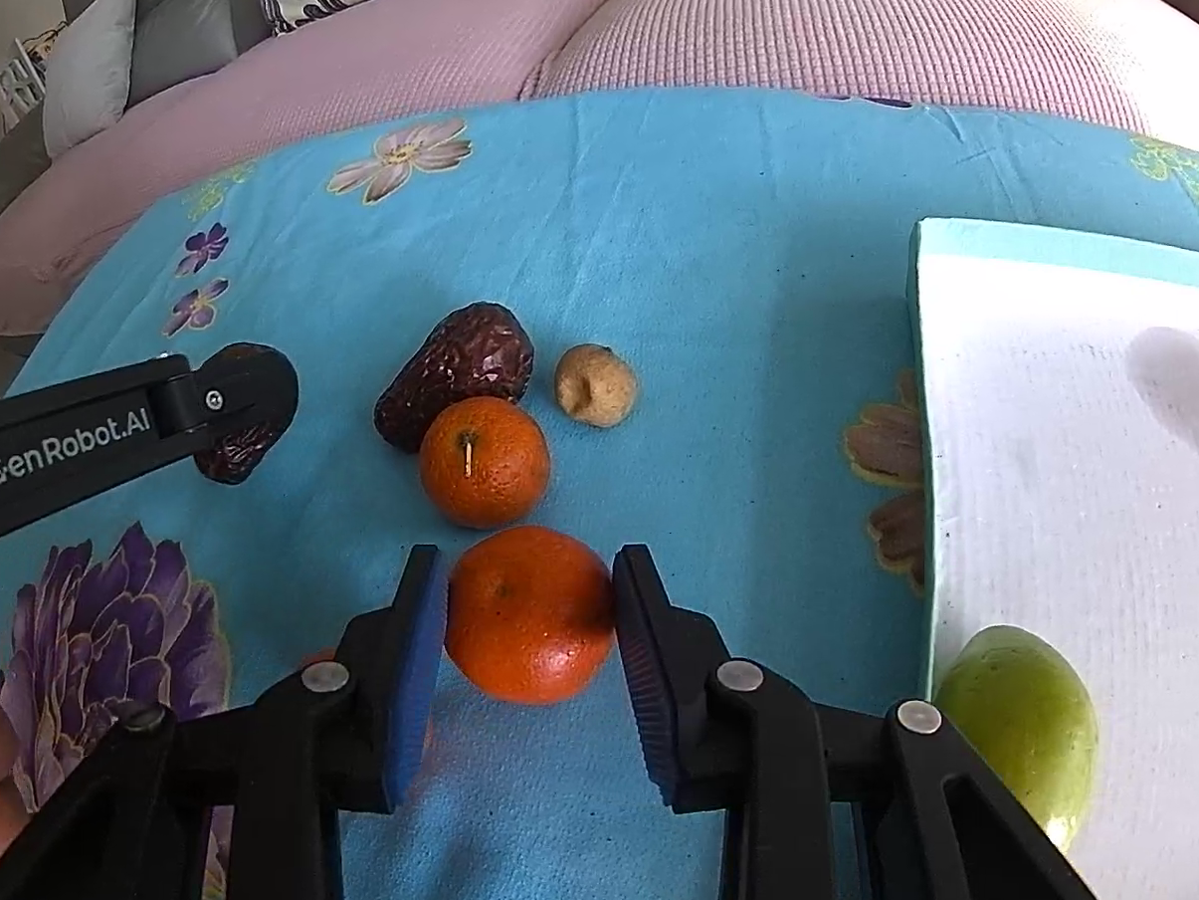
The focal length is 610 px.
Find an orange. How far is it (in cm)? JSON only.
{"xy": [528, 635], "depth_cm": 11.1}
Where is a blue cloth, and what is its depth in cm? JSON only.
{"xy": [716, 235], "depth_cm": 21.1}
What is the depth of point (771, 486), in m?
0.150
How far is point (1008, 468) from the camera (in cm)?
12.4
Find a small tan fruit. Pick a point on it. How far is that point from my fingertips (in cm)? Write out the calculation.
Where the fingertips would meet: at (528, 574), depth ≈ 12.9 cm
Small tan fruit: at (595, 383), depth ≈ 16.8 cm
Ahead = object depth − fingertip depth = 16.8 − 12.9 = 3.9 cm
Right of the fingertips ≈ 1.9 cm
Down from the fingertips ≈ -4.3 cm
Straight-line distance = √(ahead² + right² + down²) = √(3.9² + 1.9² + (-4.3)²) = 6.1 cm
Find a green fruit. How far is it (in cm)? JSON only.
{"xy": [1010, 694], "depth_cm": 7.4}
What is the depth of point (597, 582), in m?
0.118
